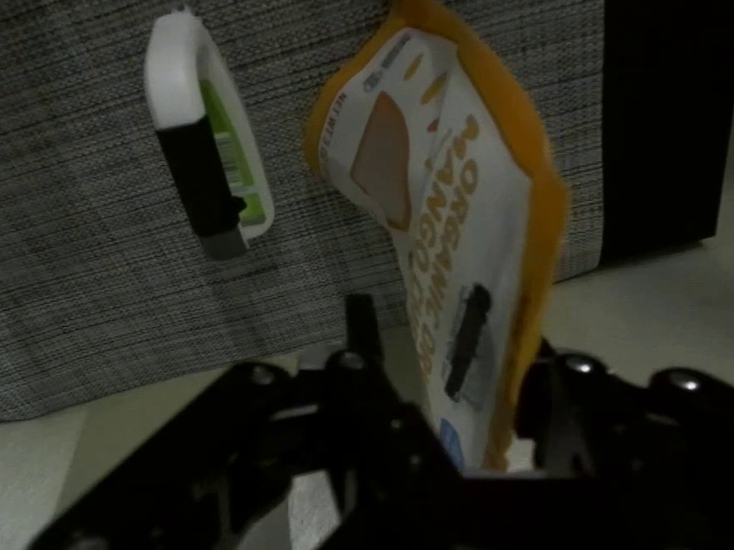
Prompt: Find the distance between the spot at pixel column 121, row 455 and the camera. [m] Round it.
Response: I'd estimate 0.36m.

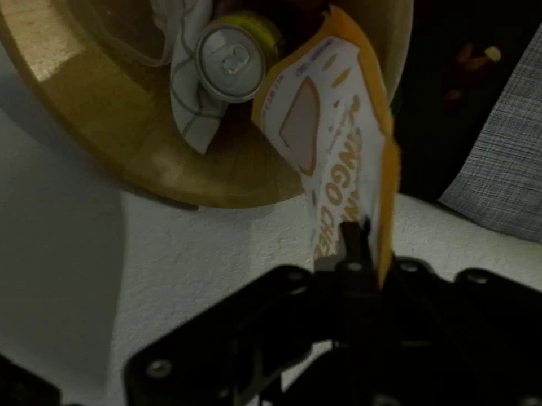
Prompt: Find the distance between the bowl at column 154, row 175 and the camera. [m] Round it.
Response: I'd estimate 0.39m.

